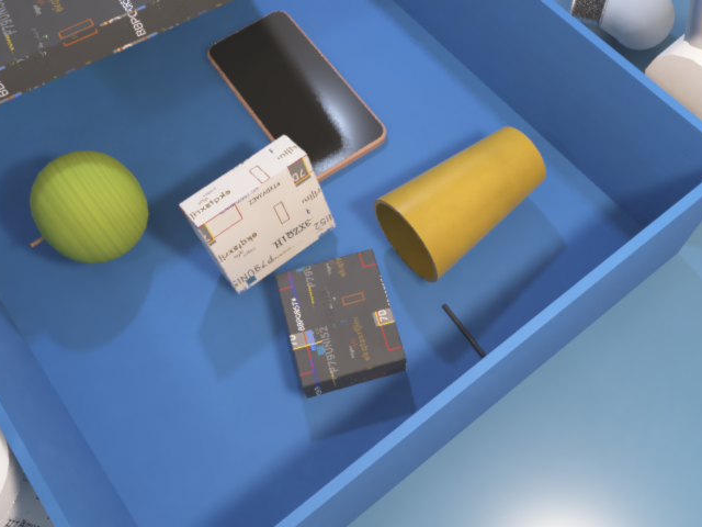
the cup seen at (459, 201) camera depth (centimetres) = 47.0
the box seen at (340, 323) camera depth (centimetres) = 47.7
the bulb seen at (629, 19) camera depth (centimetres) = 55.8
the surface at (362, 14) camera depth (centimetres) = 62.2
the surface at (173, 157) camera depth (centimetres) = 57.4
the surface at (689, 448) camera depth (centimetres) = 45.8
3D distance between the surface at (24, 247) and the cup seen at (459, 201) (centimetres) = 32.1
